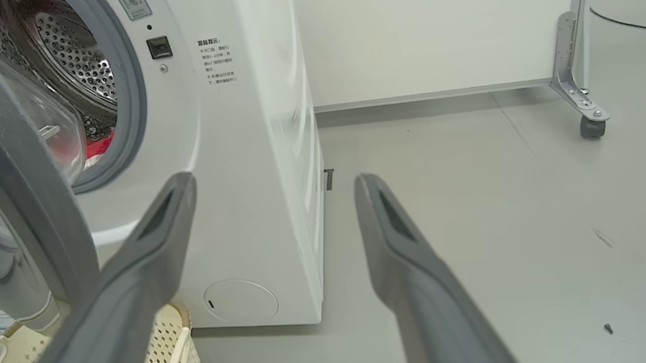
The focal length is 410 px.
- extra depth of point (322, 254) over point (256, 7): 12.2 inches.
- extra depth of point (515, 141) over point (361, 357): 15.4 inches.
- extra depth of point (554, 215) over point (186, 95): 13.6 inches.
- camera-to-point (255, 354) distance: 24.2 inches.
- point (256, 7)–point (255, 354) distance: 19.4 inches.
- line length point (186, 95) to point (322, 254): 15.7 inches.
